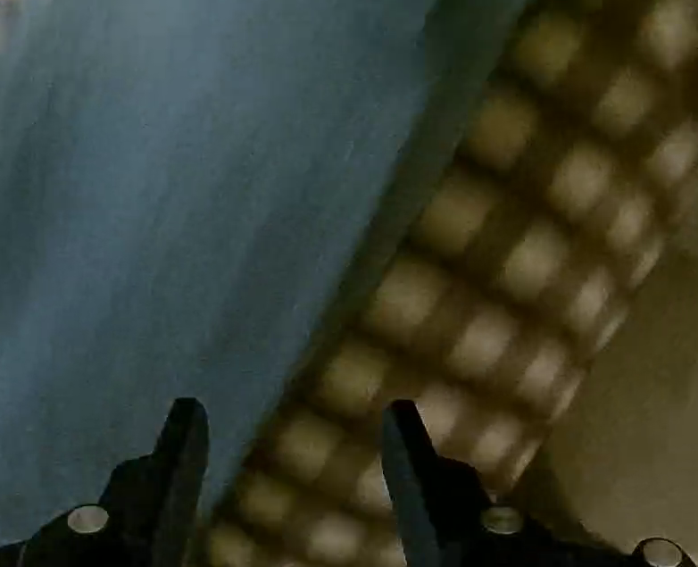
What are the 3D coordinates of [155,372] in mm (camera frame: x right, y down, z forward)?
(-77, 36, 207)

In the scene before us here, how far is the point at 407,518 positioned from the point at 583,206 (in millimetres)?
132

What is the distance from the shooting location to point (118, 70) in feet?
0.613

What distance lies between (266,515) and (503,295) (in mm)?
130

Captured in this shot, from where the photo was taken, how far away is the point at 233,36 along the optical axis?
17.3 centimetres

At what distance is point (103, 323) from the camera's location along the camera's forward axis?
8.22 inches

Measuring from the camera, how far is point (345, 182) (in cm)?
17.6

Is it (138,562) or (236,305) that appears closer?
(138,562)

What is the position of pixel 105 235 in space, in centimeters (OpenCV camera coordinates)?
(-9.6, -1.9, 20.1)

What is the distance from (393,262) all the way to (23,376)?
182mm

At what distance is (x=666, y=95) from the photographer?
0.167 metres

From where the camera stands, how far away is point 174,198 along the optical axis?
0.190 meters

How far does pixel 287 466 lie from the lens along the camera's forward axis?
0.206 m

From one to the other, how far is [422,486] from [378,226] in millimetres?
104

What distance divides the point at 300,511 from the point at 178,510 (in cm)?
13.6

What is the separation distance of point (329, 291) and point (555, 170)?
88 mm

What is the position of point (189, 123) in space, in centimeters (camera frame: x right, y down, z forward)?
(-5.6, -5.7, 18.3)

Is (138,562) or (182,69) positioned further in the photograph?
(182,69)

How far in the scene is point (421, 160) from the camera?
0.170 meters

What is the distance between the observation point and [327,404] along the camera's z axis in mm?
198
